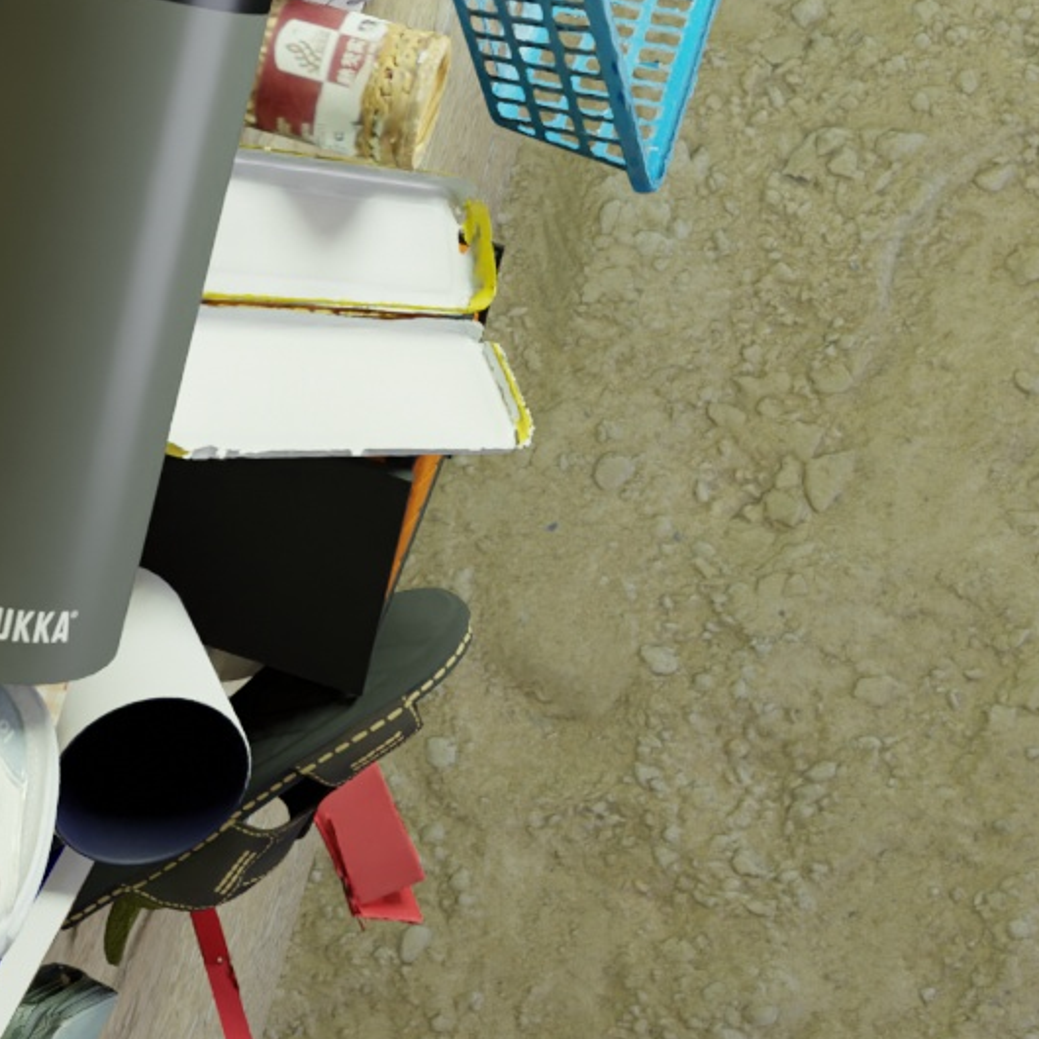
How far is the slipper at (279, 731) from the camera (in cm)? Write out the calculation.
Edge pixels: (71, 923), (419, 588)
Physical size across the view: about 24.0 cm
Size in the image = sqrt((419 - 71)^2 + (923 - 588)^2) = 483 px
Focal length: about 1800 px
Distance = focal length * physical size / size in the image = 1800 * 24.0 / 483 = 89.4 cm
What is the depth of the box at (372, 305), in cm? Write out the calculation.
Edge pixels: (168, 432), (532, 432)
Physical size across the view: about 14.5 cm
Size in the image = 532 - 168 = 364 px
Distance = focal length * physical size / size in the image = 1800 * 14.5 / 364 = 71.7 cm
